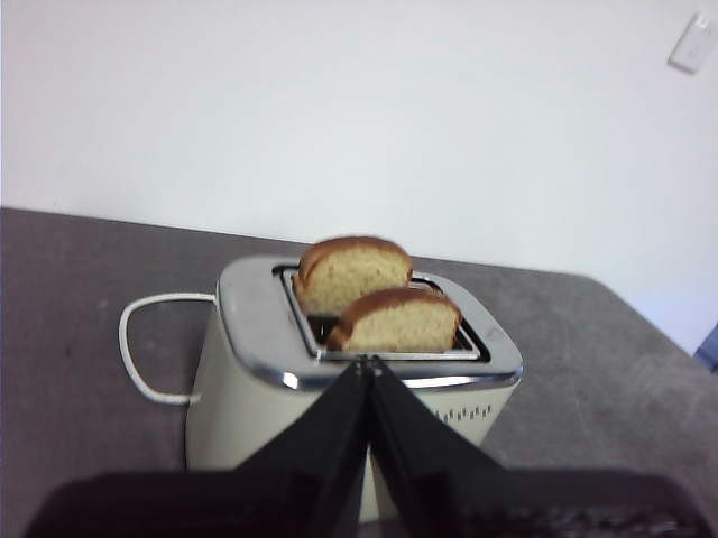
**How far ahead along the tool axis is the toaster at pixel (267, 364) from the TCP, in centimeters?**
17 centimeters

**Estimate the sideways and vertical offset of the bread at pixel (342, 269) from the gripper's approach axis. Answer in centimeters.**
left: 2 centimeters, down: 7 centimeters

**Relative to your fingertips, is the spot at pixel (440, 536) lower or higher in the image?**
lower

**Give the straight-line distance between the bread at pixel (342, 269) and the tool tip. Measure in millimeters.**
289 millimeters

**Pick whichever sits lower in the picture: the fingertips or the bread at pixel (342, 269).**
the fingertips

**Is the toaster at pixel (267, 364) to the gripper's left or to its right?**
left

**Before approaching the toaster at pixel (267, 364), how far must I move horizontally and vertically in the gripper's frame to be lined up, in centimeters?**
left: 6 centimeters, down: 10 centimeters

